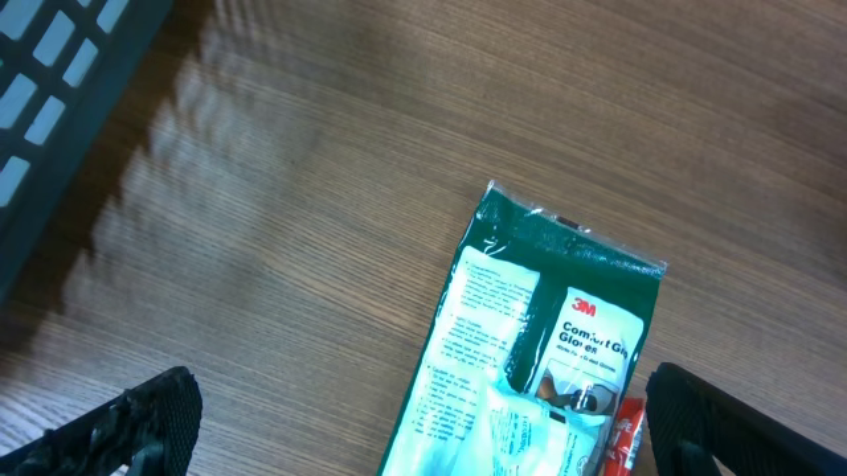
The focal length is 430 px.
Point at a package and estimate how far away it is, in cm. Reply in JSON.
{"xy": [539, 328], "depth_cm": 26.7}
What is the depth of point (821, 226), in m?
0.31
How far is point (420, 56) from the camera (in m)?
0.31
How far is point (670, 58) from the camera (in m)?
0.33
